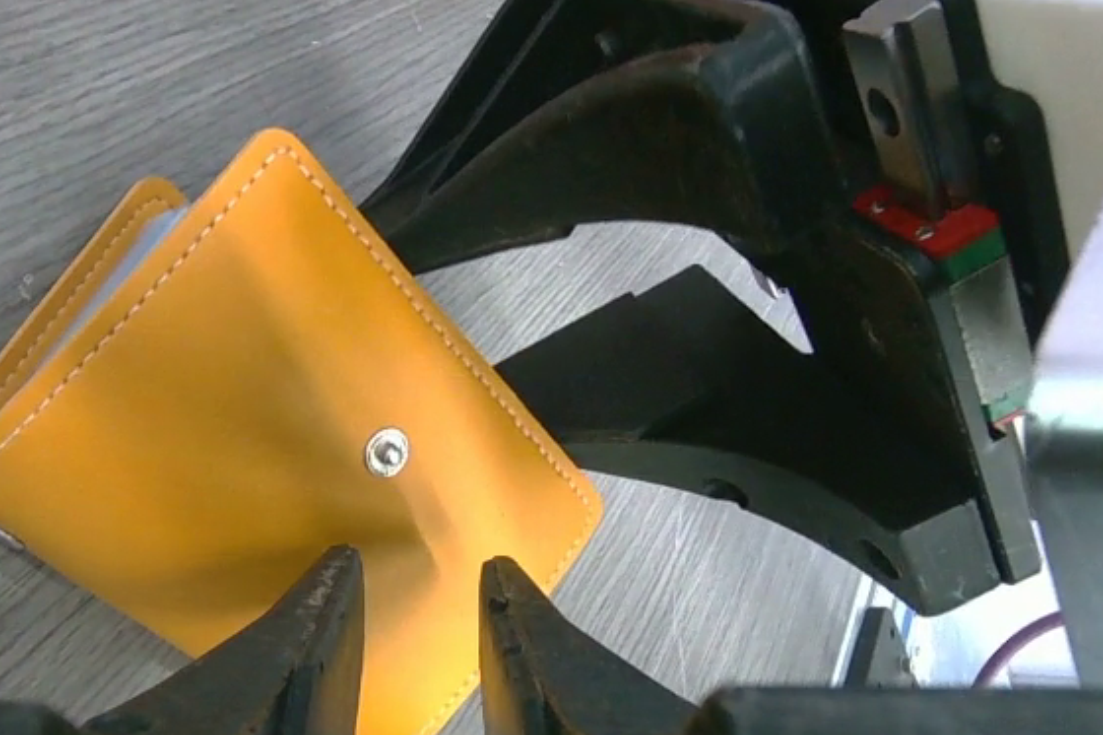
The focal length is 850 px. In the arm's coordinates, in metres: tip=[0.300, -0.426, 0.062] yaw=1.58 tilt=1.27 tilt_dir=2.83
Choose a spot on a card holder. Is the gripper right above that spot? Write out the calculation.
Card holder: at (237, 410)
Where the gripper would land: (395, 571)
Gap right in the picture ≈ -0.038 m
Gap up in the picture ≈ 0.020 m
Picture right, in the arm's axes = (cos(yaw), sin(yaw)) = (cos(1.58), sin(1.58)) = (-0.009, 1.000)
Picture up, in the arm's axes = (-sin(yaw), cos(yaw)) = (-1.000, -0.009)
Move = gap right * picture right + gap up * picture up = -0.038 * (-0.009, 1.000) + 0.020 * (-1.000, -0.009) = (-0.020, -0.038) m
Goal = tip + move = (0.300, -0.426) + (-0.020, -0.038) = (0.280, -0.464) m
Distance to move = sqrt((-0.020)^2 + (-0.038)^2) = 0.043 m
Lined up (within 0.02 m)? 0.043 >= 0.02, so no
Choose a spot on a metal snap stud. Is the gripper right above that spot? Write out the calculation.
Metal snap stud: at (387, 446)
Where the gripper would land: (395, 571)
Gap right in the picture ≈ -0.011 m
Gap up in the picture ≈ 0.020 m
Picture right, in the arm's axes = (cos(yaw), sin(yaw)) = (cos(1.58), sin(1.58)) = (-0.009, 1.000)
Picture up, in the arm's axes = (-sin(yaw), cos(yaw)) = (-1.000, -0.009)
Move = gap right * picture right + gap up * picture up = -0.011 * (-0.009, 1.000) + 0.020 * (-1.000, -0.009) = (-0.020, -0.011) m
Goal = tip + move = (0.300, -0.426) + (-0.020, -0.011) = (0.280, -0.437) m
Distance to move = sqrt((-0.020)^2 + (-0.011)^2) = 0.023 m
Lined up (within 0.02 m)? 0.023 >= 0.02, so no
